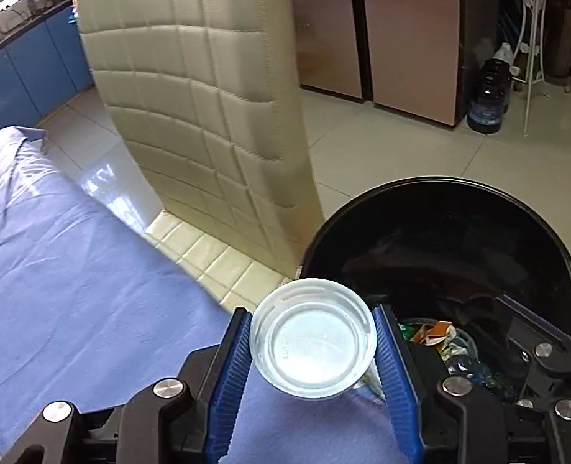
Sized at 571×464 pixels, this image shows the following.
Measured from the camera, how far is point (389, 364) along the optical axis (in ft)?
0.316

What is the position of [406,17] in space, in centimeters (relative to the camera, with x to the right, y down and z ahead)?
(41.6, -75.4, 114.1)

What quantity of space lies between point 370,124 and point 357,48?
0.323 meters

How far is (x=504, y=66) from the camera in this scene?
127.8 centimetres

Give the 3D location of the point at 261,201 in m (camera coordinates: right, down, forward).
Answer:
(-0.027, -0.033, 0.421)

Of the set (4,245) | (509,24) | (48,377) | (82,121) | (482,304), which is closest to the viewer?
(48,377)

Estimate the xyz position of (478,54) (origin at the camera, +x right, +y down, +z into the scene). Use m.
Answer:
(0.754, -0.701, 1.255)

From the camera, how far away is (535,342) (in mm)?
125

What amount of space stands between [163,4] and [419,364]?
0.387 metres

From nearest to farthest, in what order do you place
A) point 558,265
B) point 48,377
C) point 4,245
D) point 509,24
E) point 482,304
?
point 48,377 < point 558,265 < point 4,245 < point 482,304 < point 509,24

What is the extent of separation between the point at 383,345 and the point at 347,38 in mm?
1536

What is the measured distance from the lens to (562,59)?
1.319 metres

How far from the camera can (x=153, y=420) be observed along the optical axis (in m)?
0.067

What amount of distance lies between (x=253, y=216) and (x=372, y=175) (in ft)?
3.003

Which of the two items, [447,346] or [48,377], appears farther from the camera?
[447,346]

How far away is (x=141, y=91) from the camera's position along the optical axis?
457 millimetres

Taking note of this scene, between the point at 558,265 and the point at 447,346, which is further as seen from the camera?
the point at 447,346

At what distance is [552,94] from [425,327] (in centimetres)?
168.8

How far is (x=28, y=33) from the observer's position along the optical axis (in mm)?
2082

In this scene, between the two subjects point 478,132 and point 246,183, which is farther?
point 478,132

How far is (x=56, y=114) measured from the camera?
8.259ft

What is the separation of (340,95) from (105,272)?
164.4cm

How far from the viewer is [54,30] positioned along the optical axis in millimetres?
2219
